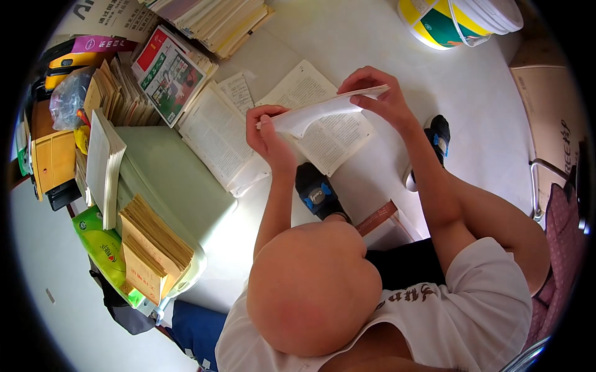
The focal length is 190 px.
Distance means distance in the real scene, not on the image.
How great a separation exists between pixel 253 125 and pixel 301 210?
0.448 meters

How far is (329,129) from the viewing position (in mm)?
559

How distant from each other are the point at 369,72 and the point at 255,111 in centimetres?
19.7

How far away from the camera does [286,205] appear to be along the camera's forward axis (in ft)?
1.248

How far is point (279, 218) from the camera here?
1.233ft

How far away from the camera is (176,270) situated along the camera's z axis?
0.302 metres

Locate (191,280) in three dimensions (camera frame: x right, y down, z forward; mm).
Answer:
(-297, 257, 402)

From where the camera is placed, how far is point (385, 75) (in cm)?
25.4

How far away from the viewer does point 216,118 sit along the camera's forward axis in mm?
575

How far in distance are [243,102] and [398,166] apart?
55.6cm

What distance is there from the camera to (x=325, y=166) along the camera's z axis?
58.1 centimetres

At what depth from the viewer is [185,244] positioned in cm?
33.1

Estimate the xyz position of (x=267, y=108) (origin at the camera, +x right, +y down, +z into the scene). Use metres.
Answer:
(-0.054, -0.120, 0.278)

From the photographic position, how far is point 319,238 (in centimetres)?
20.8

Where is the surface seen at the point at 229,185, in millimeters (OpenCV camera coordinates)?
(-257, 0, 645)

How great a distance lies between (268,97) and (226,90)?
15.5 cm
